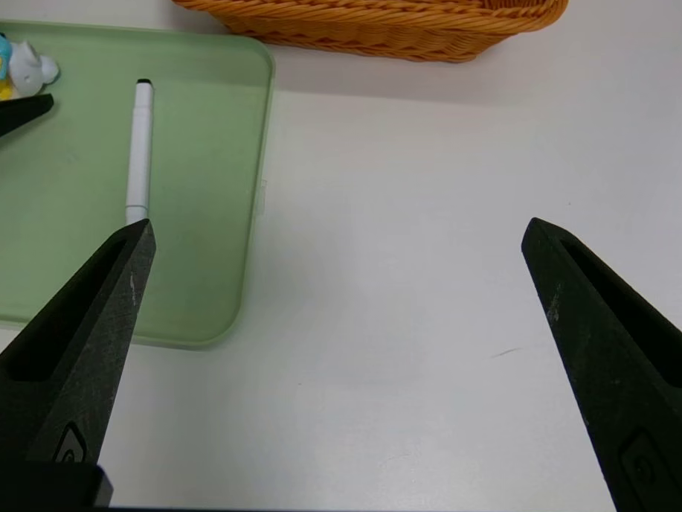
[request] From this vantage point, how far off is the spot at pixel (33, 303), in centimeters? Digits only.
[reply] 35.4
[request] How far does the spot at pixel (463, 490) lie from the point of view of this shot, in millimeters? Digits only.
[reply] 342
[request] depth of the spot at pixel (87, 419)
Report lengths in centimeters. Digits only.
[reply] 7.6
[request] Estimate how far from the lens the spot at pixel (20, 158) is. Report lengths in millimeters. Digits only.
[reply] 384
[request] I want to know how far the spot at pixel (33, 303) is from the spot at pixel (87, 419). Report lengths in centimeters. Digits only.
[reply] 34.1
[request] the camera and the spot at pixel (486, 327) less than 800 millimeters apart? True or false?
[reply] True.
